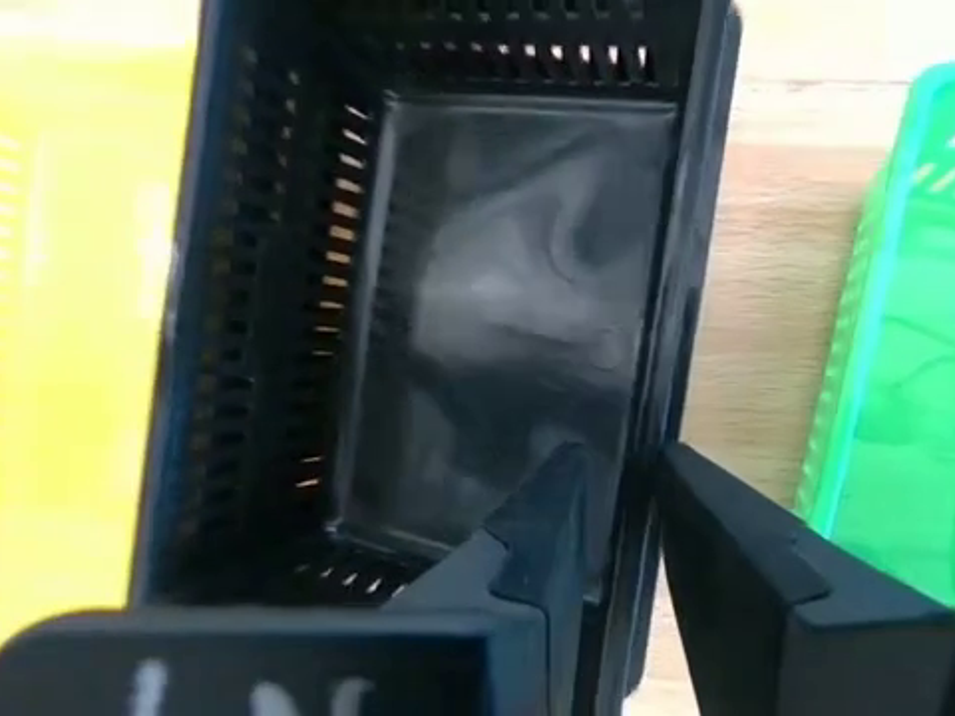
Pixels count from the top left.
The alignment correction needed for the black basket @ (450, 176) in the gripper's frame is 4.5 cm left and 3.8 cm up.
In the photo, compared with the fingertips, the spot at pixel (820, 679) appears lower.
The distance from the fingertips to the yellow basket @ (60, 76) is 27.5 cm.
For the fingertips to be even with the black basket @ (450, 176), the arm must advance 9.8 cm.
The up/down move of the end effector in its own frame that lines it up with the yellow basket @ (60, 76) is 6.9 cm up.
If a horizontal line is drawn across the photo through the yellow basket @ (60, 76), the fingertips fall below it.
